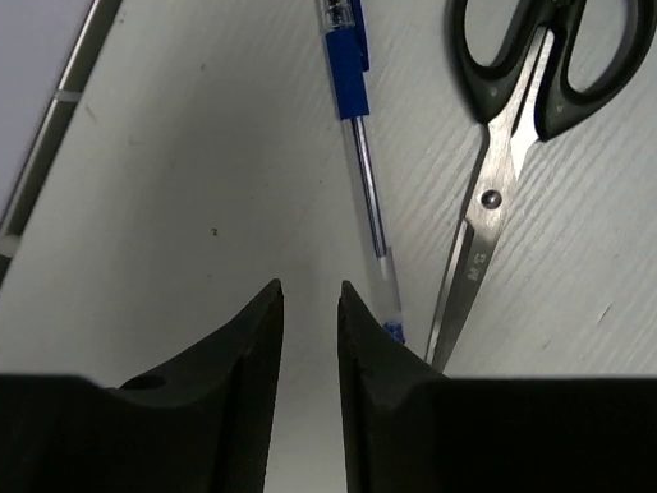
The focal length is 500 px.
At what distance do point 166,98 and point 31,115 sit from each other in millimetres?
53

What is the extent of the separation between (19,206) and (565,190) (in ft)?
0.675

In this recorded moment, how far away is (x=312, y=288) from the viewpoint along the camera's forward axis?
19.0 centimetres

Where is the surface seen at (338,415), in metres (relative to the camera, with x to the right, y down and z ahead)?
(0.004, 0.067, 0.199)

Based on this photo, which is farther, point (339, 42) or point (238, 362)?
point (339, 42)

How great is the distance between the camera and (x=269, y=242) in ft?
0.619

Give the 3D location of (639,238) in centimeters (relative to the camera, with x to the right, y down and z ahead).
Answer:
(11.1, -0.3, 17.6)

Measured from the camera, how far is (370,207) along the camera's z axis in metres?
0.181

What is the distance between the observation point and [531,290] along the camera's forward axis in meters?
0.183

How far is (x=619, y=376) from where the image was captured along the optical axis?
0.631ft

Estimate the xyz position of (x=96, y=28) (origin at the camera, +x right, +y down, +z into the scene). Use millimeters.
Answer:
(-84, -79, 179)

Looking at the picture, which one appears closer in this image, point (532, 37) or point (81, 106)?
point (532, 37)

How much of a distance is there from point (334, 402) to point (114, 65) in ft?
0.500

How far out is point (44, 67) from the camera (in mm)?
182

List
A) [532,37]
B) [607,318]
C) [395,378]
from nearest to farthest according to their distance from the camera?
[395,378], [532,37], [607,318]

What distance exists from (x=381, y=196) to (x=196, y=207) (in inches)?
2.74

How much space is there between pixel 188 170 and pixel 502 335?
13.3 centimetres

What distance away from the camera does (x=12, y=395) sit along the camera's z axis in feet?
0.111

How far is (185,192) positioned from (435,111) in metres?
0.096

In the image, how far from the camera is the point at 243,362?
3.67 inches

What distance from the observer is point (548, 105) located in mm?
165

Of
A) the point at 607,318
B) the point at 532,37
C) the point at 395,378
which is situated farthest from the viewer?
the point at 607,318

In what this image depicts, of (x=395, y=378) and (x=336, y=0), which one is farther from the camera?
(x=336, y=0)
